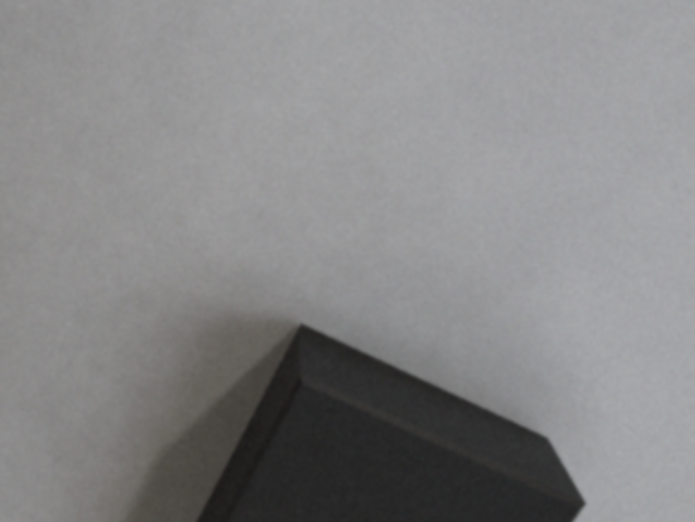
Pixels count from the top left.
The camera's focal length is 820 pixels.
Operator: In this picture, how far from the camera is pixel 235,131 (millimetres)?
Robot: About 120mm
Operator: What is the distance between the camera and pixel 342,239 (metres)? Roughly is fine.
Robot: About 0.12m
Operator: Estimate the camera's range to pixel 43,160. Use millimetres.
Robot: About 119mm
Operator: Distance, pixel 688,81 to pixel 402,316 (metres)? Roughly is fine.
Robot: About 0.05m
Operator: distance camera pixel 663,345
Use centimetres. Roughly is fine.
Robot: About 13cm
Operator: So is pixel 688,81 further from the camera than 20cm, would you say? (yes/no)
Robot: No
